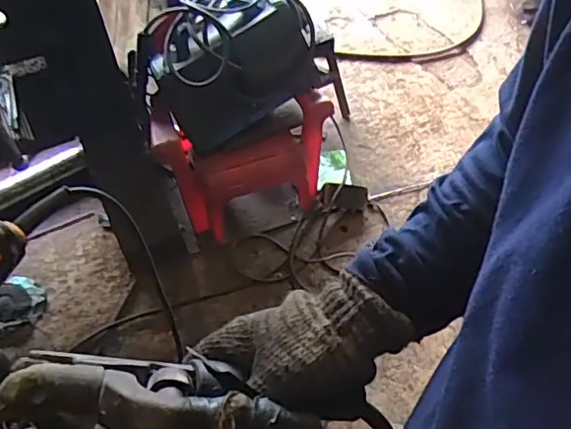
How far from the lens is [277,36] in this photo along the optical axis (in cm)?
139.3

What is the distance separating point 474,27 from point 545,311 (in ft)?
7.279

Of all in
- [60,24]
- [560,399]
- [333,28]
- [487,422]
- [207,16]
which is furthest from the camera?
[333,28]

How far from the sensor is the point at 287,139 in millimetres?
1517

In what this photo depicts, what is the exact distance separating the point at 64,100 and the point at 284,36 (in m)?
0.552

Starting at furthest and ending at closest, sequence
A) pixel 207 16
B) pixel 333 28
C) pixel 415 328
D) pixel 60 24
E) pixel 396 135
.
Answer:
pixel 333 28 → pixel 396 135 → pixel 207 16 → pixel 60 24 → pixel 415 328

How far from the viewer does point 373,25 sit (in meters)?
2.185

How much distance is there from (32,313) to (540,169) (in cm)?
142.1

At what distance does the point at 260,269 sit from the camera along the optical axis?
153.7 centimetres

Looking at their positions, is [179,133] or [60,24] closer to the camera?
[60,24]

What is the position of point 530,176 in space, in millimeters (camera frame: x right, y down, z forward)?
(110, -17, 252)

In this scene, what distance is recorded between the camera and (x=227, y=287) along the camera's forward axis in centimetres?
150.0

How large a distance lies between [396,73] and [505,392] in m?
1.900

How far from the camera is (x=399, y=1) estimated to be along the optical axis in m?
2.282

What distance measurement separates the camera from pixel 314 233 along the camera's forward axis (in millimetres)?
1564

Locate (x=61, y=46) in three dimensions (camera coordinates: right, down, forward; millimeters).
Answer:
(-483, -363, 1258)

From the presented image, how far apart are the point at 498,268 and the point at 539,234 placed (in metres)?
0.042

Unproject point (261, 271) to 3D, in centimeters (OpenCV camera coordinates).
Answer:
(-6.2, 15.2, 153.4)

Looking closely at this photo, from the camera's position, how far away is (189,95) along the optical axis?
4.429ft

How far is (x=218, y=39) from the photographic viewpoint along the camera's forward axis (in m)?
1.352

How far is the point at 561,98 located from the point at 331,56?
5.204 ft

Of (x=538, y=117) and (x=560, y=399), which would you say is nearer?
(x=560, y=399)
